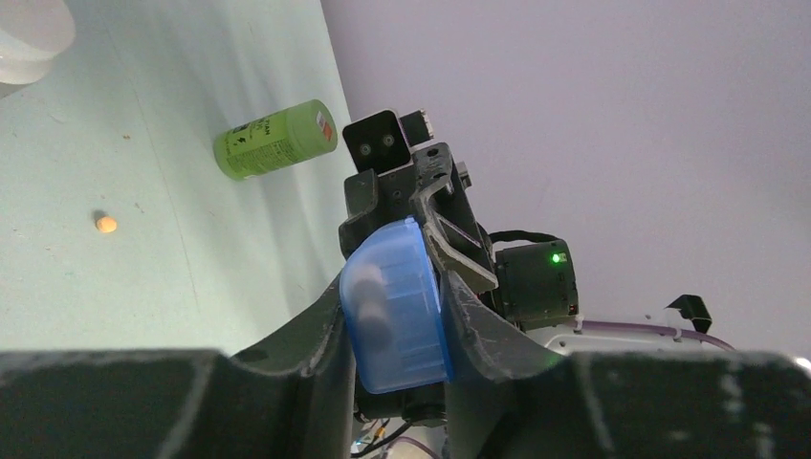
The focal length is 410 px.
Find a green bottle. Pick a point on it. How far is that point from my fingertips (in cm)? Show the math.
Where the fingertips would meet: pixel (403, 282), depth ≈ 14.9 cm
Green bottle: pixel (291, 136), depth ≈ 36.1 cm
Forward = object depth − fingertip depth = 36.1 − 14.9 = 21.2 cm
Right of the fingertips ≈ -10.1 cm
Down from the fingertips ≈ -10.1 cm
Straight-line distance = √(forward² + right² + down²) = √(21.2² + (-10.1)² + (-10.1)²) = 25.6 cm
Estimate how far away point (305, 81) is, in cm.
59.5
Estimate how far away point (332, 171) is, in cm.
61.6
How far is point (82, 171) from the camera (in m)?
0.27
